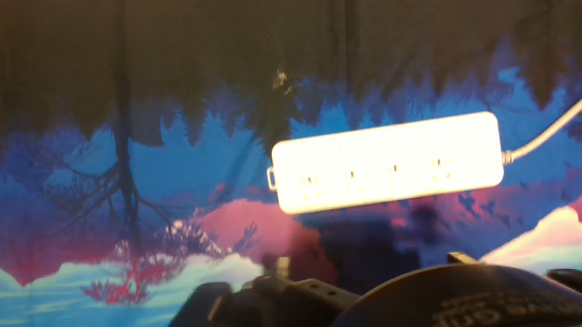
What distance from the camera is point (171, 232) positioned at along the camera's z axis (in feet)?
1.406

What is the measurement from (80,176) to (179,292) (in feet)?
0.519

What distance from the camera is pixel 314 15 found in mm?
423

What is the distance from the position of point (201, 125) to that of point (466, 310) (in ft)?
1.046

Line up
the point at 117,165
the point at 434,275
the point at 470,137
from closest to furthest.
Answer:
the point at 434,275
the point at 470,137
the point at 117,165

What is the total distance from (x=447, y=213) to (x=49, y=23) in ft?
1.490

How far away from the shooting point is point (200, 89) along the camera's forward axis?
0.425 meters

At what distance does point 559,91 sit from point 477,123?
0.349ft

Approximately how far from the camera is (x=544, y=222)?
433 mm

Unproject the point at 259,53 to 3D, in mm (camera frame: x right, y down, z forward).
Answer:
(-38, -116, 424)

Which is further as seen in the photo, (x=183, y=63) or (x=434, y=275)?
(x=183, y=63)

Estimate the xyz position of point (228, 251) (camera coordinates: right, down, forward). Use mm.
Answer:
(-71, 90, 428)

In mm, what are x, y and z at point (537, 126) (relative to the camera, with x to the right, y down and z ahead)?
(250, -40, 428)

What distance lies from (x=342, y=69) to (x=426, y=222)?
18.2cm

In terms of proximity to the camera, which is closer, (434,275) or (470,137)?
(434,275)

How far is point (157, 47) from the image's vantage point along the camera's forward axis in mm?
423

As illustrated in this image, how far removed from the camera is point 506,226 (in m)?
0.432

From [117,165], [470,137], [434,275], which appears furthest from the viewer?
[117,165]

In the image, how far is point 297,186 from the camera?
0.401 meters

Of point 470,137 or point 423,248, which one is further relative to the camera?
point 423,248

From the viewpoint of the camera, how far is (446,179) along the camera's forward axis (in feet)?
1.317

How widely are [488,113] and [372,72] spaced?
0.418 ft

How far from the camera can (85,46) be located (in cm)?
42.1
